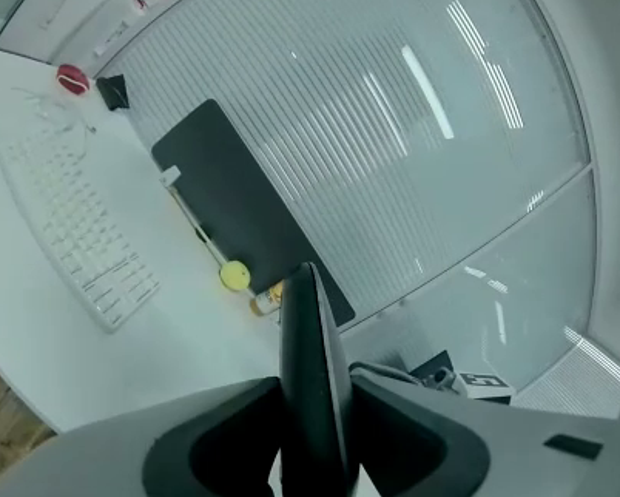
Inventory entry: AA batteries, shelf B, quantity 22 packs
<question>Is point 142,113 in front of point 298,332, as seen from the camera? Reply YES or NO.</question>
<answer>NO.</answer>
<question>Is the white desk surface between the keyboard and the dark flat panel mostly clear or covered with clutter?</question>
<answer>Mostly clear</answer>
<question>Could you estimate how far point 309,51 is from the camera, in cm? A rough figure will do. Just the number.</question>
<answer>52</answer>
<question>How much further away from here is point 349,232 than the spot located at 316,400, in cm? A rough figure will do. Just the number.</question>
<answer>59</answer>
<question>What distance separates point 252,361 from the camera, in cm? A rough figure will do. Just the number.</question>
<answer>49</answer>
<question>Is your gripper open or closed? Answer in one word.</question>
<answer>Closed</answer>
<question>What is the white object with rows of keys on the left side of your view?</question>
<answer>A computer keyboard</answer>
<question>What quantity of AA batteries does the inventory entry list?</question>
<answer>The inventory entry lists 22 packs of AA batteries.</answer>
